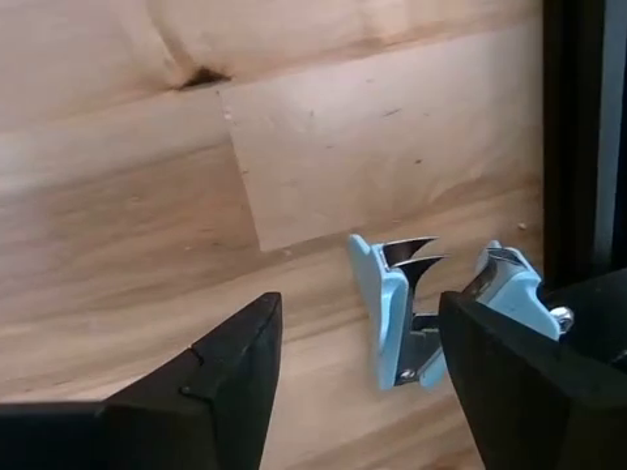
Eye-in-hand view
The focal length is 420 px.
**Question:** the pale-blue staple remover near (x=425, y=320) relative to the jaws, all three axes please
Options: 2.2 cm left, 1.9 cm down, 2.4 cm forward | 2.2 cm right, 1.9 cm down, 2.4 cm forward
**Answer:** 2.2 cm right, 1.9 cm down, 2.4 cm forward

